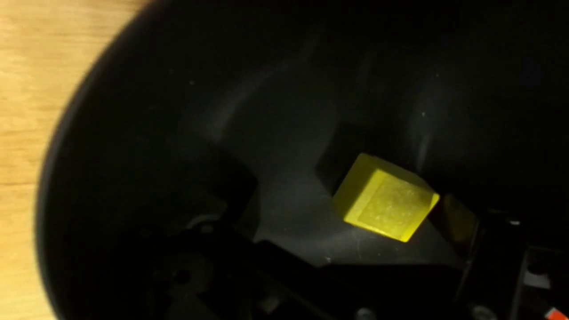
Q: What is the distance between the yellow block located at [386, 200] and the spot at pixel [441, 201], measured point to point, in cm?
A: 2.8 cm.
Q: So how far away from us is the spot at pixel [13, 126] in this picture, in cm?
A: 12.1 cm.
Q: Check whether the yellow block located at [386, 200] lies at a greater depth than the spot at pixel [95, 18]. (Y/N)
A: Y.
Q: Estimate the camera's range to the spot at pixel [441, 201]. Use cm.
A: 14.8 cm.
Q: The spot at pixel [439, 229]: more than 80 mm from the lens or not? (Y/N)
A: Y.
